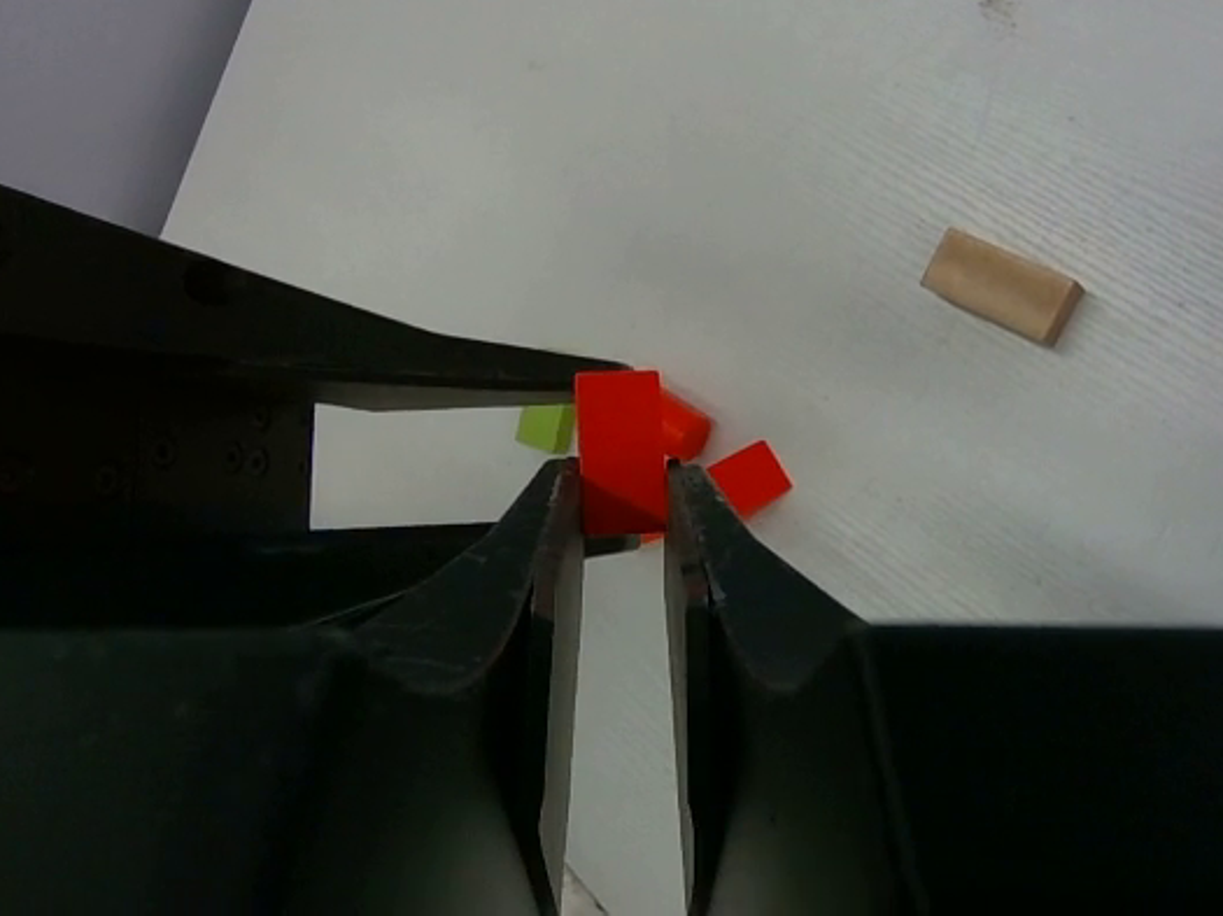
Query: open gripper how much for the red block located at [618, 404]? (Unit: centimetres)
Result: In reality, the red block located at [618, 404] is 1.2 cm wide.
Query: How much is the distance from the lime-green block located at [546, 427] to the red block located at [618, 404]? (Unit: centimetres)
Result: The lime-green block located at [546, 427] and the red block located at [618, 404] are 32.3 cm apart.
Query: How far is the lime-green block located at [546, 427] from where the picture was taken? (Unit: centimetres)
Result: In this image, the depth of the lime-green block located at [546, 427] is roughly 46.0 cm.
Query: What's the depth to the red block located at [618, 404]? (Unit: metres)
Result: The red block located at [618, 404] sits 0.140 m from the camera.
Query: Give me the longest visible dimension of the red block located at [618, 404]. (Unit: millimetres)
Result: The estimate for the length of the red block located at [618, 404] is 24 mm.
